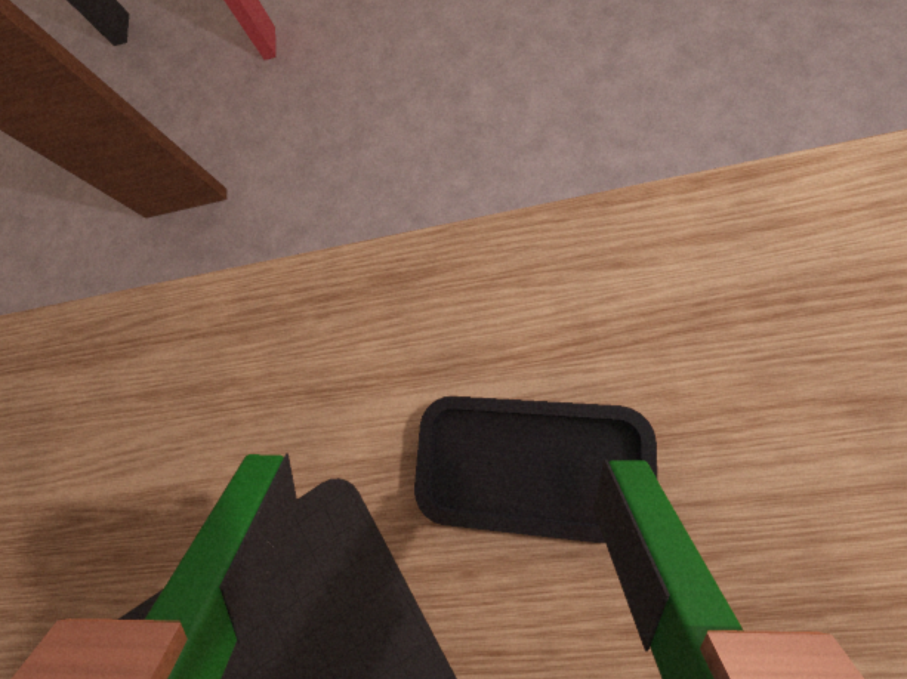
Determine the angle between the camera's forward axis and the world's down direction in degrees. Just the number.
17
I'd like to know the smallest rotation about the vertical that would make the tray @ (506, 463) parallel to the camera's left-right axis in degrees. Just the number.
4
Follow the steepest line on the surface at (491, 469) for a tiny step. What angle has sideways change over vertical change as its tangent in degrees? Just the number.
90
